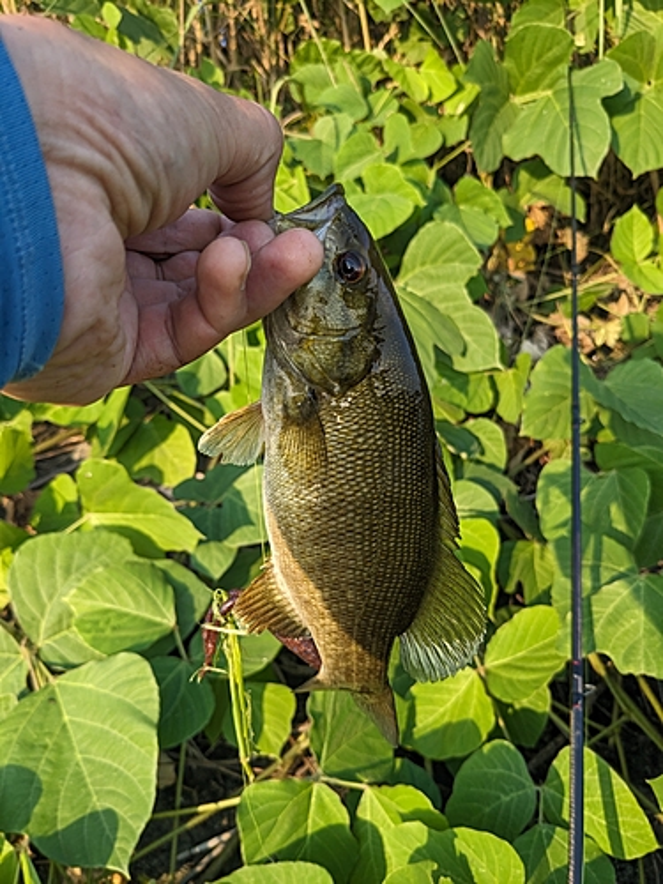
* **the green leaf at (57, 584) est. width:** 7.4 cm
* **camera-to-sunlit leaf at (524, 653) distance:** 72.3 cm
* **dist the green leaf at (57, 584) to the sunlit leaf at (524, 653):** 28.5 cm
